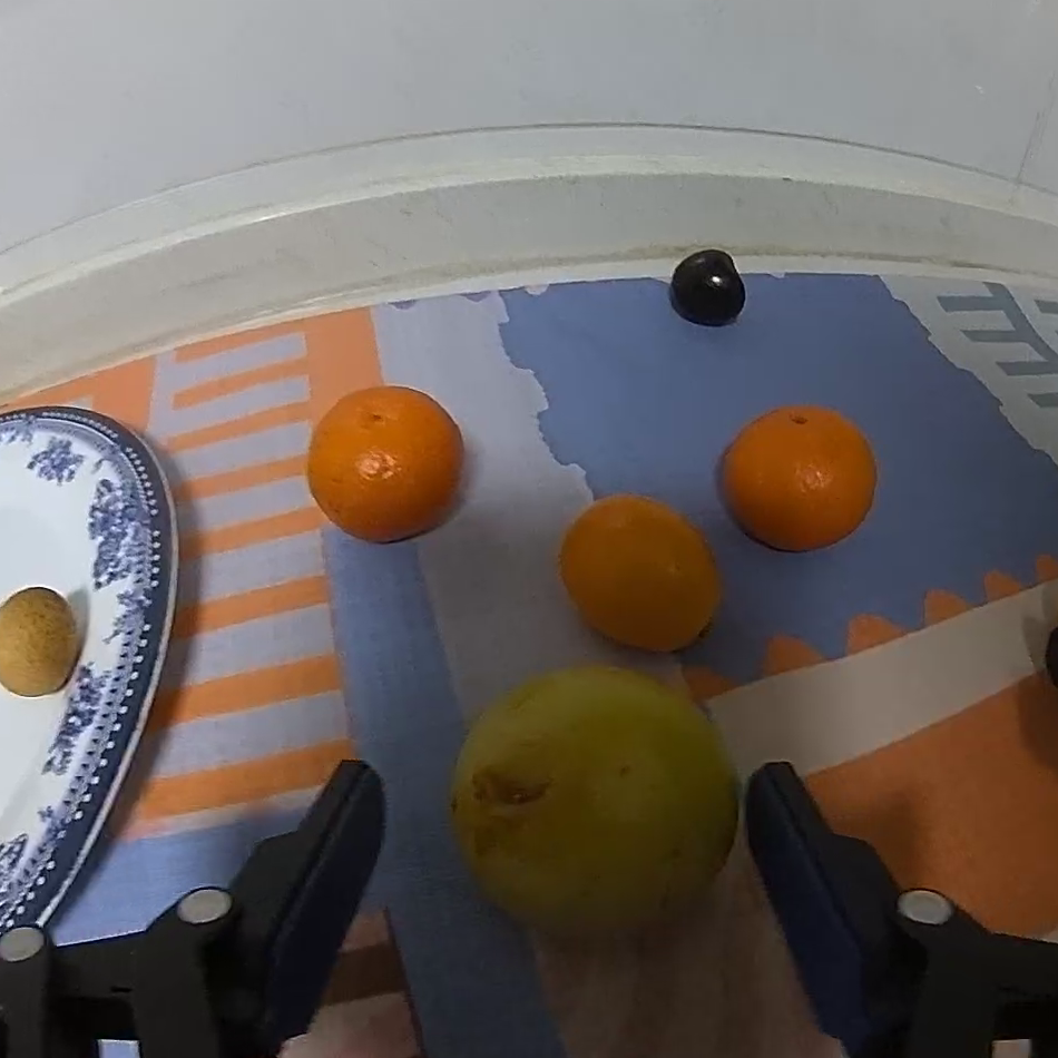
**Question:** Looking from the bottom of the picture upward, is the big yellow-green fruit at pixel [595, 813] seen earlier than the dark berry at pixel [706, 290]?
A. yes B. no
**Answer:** A.

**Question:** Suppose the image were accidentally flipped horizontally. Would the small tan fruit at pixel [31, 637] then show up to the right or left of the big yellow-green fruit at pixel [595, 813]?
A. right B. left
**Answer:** A.

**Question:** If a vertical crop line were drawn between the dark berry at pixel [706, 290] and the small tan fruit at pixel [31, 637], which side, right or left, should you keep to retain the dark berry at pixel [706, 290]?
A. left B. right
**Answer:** B.

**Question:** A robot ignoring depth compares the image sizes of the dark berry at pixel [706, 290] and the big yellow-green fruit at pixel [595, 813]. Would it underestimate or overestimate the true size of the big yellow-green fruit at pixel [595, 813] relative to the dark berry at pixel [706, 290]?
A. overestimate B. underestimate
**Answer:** A.

